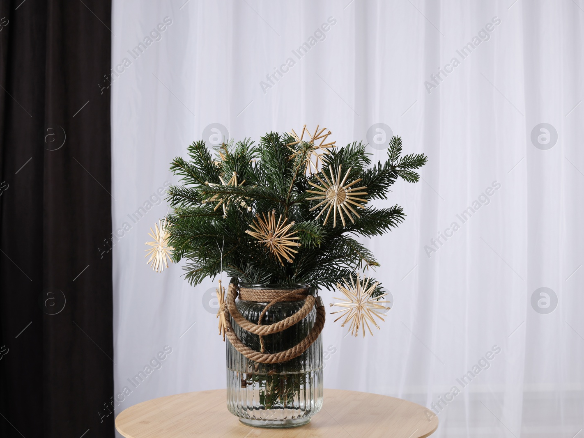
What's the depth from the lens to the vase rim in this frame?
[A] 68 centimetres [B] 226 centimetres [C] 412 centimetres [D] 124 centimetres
[D] 124 centimetres
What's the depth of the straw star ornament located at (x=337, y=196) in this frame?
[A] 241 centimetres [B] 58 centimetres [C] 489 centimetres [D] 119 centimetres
[D] 119 centimetres
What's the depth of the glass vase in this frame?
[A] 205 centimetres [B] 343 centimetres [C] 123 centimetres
[C] 123 centimetres
